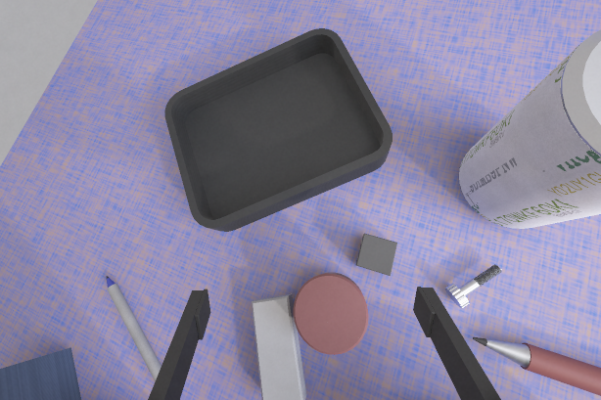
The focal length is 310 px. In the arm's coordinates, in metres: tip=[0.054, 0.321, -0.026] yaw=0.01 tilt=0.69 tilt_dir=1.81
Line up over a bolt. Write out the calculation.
Bolt: pixel (471, 286)
Going straight down, the gripper lands at: (319, 292)
Error right in the image ≈ 0.094 m
Error up in the image ≈ 0.003 m
Image right, in the arm's axes = (cos(yaw), sin(yaw)) = (cos(0.01), sin(0.01)) = (1.000, 0.010)
Image up, in the arm's axes = (-sin(yaw), cos(yaw)) = (-0.010, 1.000)
Move = error right × image right + error up × image up = 0.094 × (1.000, 0.010) + 0.003 × (-0.010, 1.000) = (0.094, 0.004) m
New position = tip + move = (0.054, 0.321) + (0.094, 0.004) = (0.148, 0.325) m
Distance to move = √(0.094² + 0.004²) = 0.094 m
Lined up already (within 0.02 m)? 0.094 ≥ 0.02, so no
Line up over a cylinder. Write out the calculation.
Cylinder: pixel (331, 313)
Going straight down, the gripper lands at: (319, 292)
Error right in the image ≈ 0.007 m
Error up in the image ≈ -0.011 m
Image right, in the arm's axes = (cos(yaw), sin(yaw)) = (cos(0.01), sin(0.01)) = (1.000, 0.010)
Image up, in the arm's axes = (-sin(yaw), cos(yaw)) = (-0.010, 1.000)
Move = error right × image right + error up × image up = 0.007 × (1.000, 0.010) + (-0.011) × (-0.010, 1.000) = (0.007, -0.011) m
New position = tip + move = (0.054, 0.321) + (0.007, -0.011) = (0.061, 0.310) m
Distance to move = √(0.007² + (-0.011)²) = 0.013 m
Lined up already (within 0.02 m)? 0.013 < 0.02, so yes
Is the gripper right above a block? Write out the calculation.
Block: pixel (377, 254)
Going straight down, the gripper lands at: (319, 292)
Error right in the image ≈ 0.037 m
Error up in the image ≈ 0.023 m
Image right, in the arm's axes = (cos(yaw), sin(yaw)) = (cos(0.01), sin(0.01)) = (1.000, 0.010)
Image up, in the arm's axes = (-sin(yaw), cos(yaw)) = (-0.010, 1.000)
Move = error right × image right + error up × image up = 0.037 × (1.000, 0.010) + 0.023 × (-0.010, 1.000) = (0.037, 0.023) m
New position = tip + move = (0.054, 0.321) + (0.037, 0.023) = (0.091, 0.344) m
Distance to move = √(0.037² + 0.023²) = 0.044 m
Lined up (within 0.02 m)? 0.044 ≥ 0.02, so no
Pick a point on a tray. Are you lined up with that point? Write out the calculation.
Tray: pixel (275, 131)
Going straight down, the gripper lands at: (319, 292)
Error right in the image ≈ -0.035 m
Error up in the image ≈ 0.123 m
Image right, in the arm's axes = (cos(yaw), sin(yaw)) = (cos(0.01), sin(0.01)) = (1.000, 0.010)
Image up, in the arm's axes = (-sin(yaw), cos(yaw)) = (-0.010, 1.000)
Move = error right × image right + error up × image up = -0.035 × (1.000, 0.010) + 0.123 × (-0.010, 1.000) = (-0.036, 0.123) m
New position = tip + move = (0.054, 0.321) + (-0.036, 0.123) = (0.018, 0.444) m
Distance to move = √((-0.036)² + 0.123²) = 0.128 m
Lined up (within 0.02 m)? 0.128 ≥ 0.02, so no
